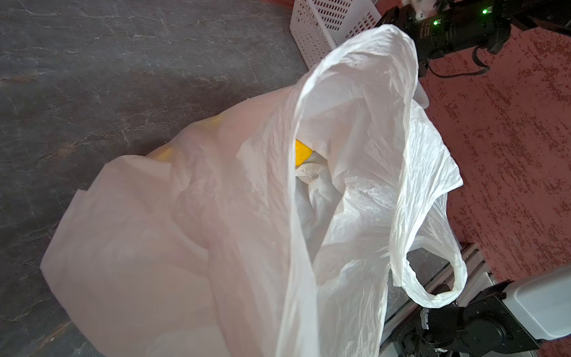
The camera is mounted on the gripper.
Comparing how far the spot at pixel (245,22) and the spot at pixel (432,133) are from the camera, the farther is the spot at pixel (245,22).
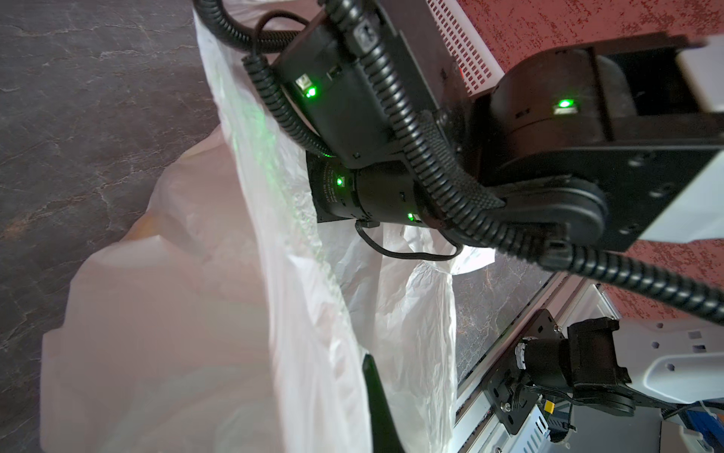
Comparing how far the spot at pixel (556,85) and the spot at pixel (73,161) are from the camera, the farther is the spot at pixel (73,161).
